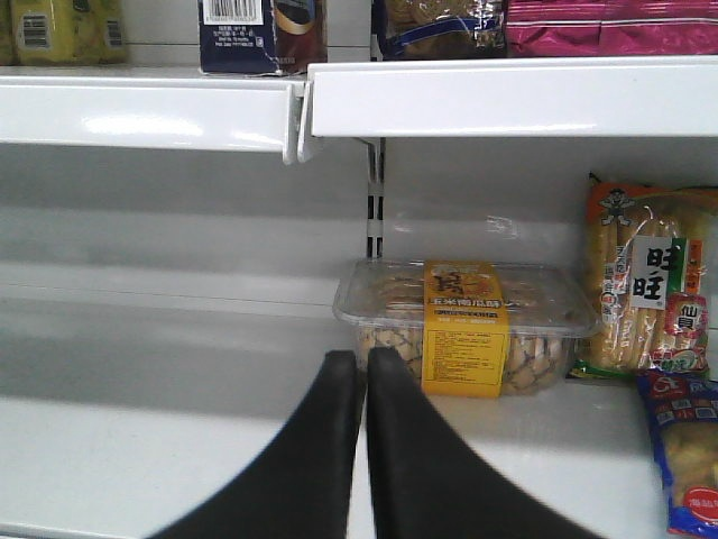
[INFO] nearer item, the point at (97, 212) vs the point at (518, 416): The point at (518, 416)
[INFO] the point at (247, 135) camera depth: 25.3cm
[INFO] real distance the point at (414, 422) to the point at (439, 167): 54.0cm
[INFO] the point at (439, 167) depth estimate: 60.6cm
